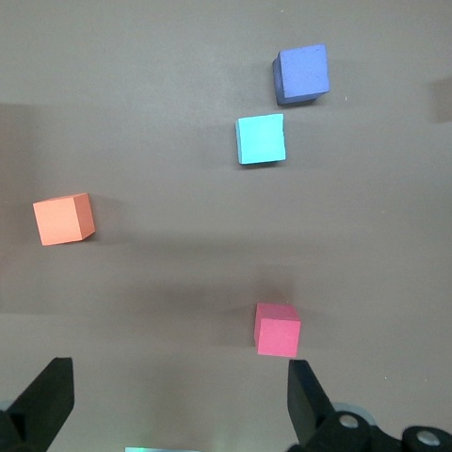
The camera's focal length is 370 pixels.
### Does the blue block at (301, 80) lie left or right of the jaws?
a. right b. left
a

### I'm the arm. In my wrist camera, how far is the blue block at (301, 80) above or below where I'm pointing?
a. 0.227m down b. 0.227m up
b

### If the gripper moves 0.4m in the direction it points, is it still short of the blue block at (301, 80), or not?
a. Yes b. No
b

